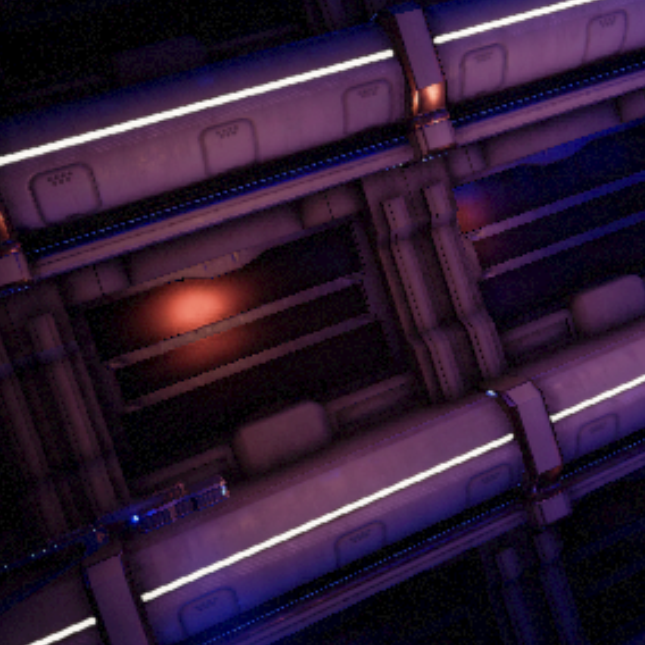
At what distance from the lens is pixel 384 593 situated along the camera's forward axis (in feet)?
32.3

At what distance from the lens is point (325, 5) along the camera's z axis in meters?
8.63

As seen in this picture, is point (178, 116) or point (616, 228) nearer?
point (178, 116)

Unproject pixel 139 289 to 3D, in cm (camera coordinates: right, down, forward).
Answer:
(-222, -42, 857)

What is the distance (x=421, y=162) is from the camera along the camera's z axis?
30.0 ft

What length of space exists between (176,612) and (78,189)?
450 centimetres

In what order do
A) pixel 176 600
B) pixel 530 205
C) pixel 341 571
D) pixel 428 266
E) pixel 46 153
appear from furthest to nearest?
pixel 530 205 > pixel 428 266 > pixel 341 571 > pixel 176 600 > pixel 46 153

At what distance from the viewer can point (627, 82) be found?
31.4ft

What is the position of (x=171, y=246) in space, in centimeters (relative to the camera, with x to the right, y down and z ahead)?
(-186, -94, 863)

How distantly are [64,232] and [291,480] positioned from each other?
3.72 metres

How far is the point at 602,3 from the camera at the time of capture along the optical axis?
29.6ft

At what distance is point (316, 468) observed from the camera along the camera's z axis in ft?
27.6

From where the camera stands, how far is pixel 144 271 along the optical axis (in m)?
8.55

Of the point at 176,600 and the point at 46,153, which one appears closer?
the point at 46,153

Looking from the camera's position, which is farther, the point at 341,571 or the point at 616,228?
the point at 616,228

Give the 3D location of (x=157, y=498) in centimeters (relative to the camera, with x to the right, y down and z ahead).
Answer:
(-130, 135, 568)

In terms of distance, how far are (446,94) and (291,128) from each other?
6.31 feet

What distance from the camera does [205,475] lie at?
347 inches

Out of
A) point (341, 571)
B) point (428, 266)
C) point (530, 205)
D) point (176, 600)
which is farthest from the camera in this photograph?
point (530, 205)

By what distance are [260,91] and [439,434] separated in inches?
174

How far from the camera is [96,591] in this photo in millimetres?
7345

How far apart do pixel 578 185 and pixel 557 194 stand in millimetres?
363

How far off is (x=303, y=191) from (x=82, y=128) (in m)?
2.53
